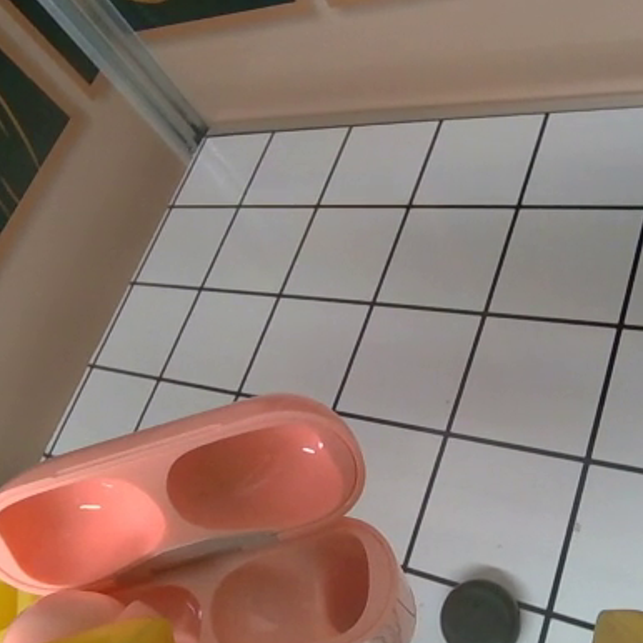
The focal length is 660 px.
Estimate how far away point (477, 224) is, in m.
0.54
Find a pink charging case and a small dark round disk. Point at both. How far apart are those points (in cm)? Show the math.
Pink charging case: at (205, 518), depth ≈ 11.0 cm
Small dark round disk: at (478, 613), depth ≈ 39.8 cm
Gap across the image ≈ 14.3 cm
Depth gap = 39.8 - 11.0 = 28.8 cm
Distance = √(gap across the image² + depth gap²) = √(14.3² + 28.8²) = 32.2 cm
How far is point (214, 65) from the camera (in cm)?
70.5
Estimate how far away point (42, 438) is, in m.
0.69
